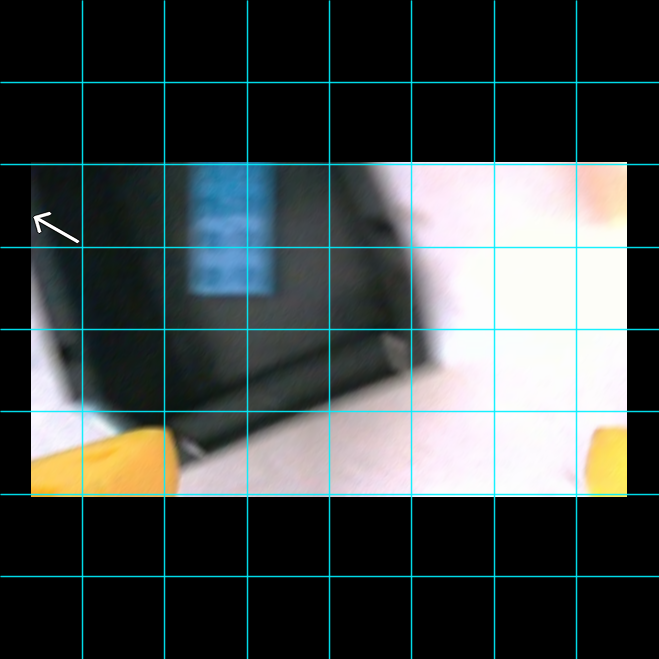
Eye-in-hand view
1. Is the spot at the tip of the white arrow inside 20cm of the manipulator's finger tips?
yes
